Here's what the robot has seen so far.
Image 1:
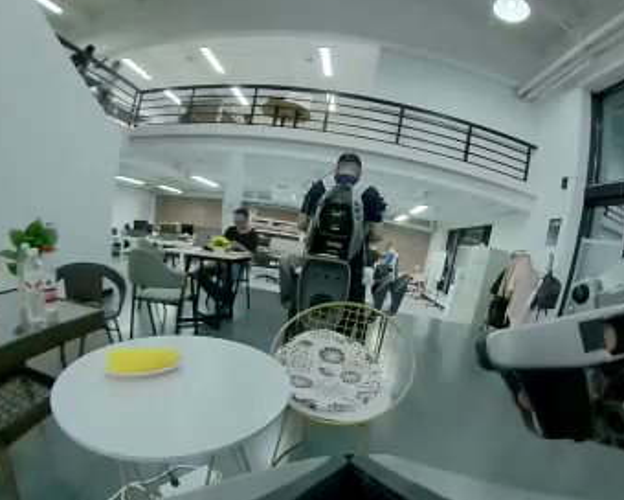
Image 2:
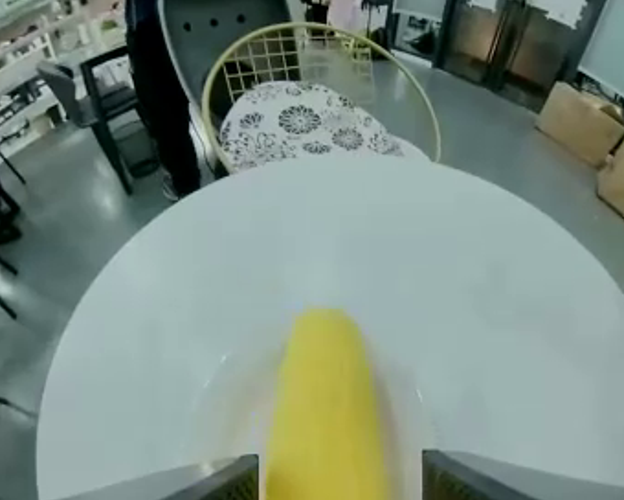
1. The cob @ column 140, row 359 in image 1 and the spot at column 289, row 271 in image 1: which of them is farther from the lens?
The spot at column 289, row 271 in image 1 is further.
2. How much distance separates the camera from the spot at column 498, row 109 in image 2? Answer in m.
Estimated at 2.51 meters.
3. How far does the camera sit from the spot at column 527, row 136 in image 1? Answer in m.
4.35 meters.
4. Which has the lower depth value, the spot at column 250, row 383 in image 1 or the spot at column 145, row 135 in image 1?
The spot at column 250, row 383 in image 1 sits closer.
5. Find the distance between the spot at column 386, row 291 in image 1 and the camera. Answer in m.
Its depth is about 2.23 meters.
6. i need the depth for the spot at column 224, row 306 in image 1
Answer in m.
Approximately 3.12 meters.
